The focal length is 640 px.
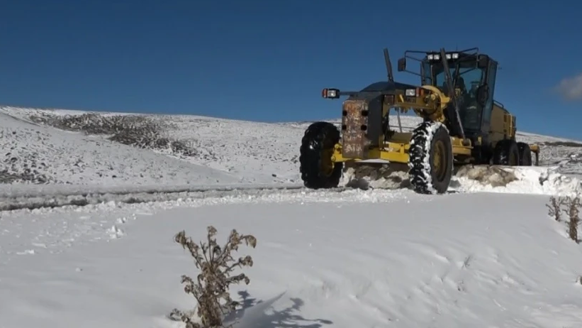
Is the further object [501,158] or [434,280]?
[501,158]

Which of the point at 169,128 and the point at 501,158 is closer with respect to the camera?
the point at 501,158

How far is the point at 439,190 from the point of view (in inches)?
464

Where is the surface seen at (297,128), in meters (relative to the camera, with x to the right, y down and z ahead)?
(0.51, -2.86, 51.02)

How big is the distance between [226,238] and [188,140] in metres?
28.6

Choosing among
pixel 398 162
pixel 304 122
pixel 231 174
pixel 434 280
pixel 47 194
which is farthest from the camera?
pixel 304 122

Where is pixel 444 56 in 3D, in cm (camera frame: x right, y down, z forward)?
(326, -229, 1354)

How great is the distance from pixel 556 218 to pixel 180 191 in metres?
6.57

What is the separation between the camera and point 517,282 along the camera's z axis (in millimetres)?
6750

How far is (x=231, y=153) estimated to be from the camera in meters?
31.0

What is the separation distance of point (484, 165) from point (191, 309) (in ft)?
40.2

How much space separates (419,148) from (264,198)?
3.10m

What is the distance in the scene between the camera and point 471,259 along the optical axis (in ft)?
21.9

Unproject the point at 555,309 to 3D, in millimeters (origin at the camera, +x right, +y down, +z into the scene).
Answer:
(2581, 1421, 6240)

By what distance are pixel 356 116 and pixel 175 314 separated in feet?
26.9

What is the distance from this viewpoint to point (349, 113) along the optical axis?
11.7 meters

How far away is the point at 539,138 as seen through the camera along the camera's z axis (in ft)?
207

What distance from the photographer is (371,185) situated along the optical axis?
13.0 metres

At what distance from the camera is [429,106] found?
1295 cm

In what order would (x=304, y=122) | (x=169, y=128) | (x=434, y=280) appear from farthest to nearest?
(x=304, y=122), (x=169, y=128), (x=434, y=280)

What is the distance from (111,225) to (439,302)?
3.27m

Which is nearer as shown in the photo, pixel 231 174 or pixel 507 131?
pixel 507 131

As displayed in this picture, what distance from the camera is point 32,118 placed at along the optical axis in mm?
35755
